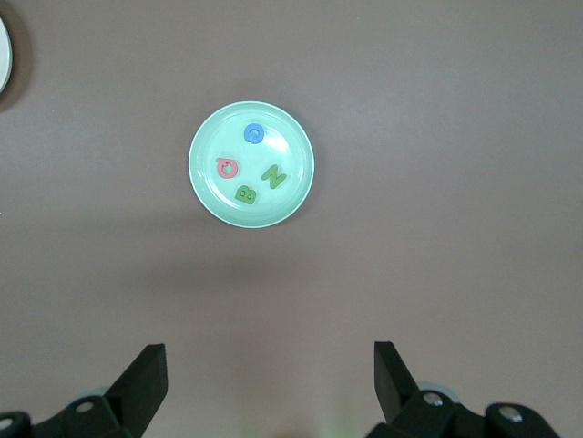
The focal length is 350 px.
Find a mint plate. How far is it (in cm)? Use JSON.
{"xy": [291, 147], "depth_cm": 56.9}
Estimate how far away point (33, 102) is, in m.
0.568
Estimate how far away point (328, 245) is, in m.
0.601
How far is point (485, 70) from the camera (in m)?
0.552
